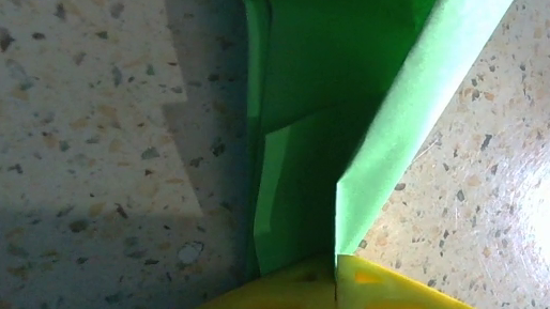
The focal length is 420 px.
Suppose you drive the end effector forward by 1 cm. Would you still come up short of the green paper at [387, 25]? Write 1 for yes and 0 for no.
=> 1
is it lined up with the green paper at [387, 25] within 3 cm or not
Write 1 for yes and 0 for no.
=> 0
